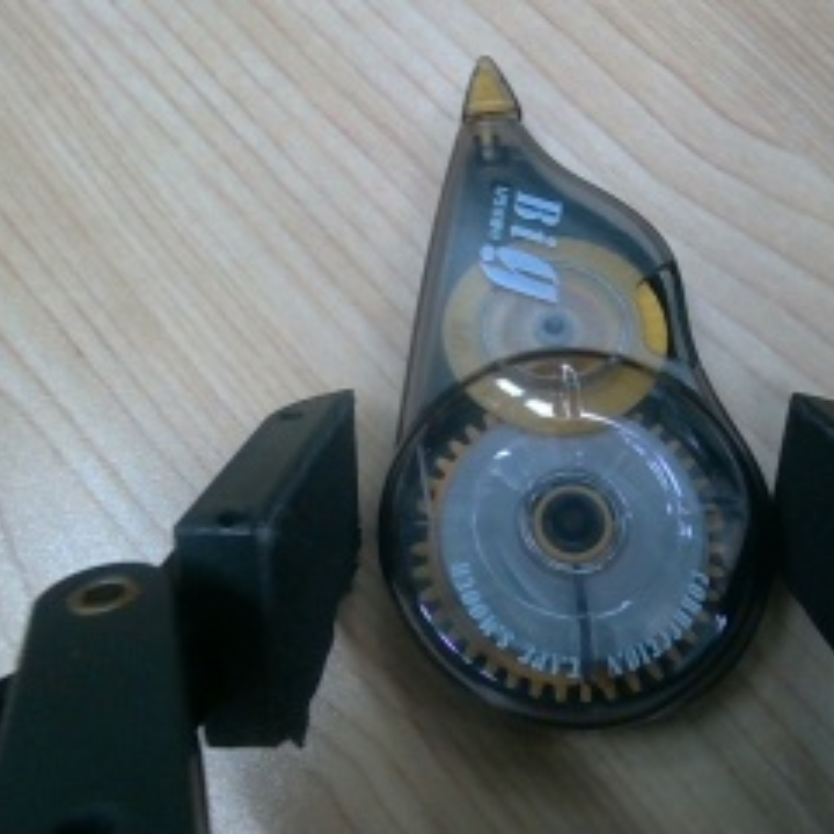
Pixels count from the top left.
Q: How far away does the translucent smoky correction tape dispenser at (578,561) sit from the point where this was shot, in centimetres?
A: 8.2
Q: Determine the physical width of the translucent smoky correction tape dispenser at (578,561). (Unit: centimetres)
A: 4.0
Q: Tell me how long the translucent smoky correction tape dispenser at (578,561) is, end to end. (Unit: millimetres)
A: 63
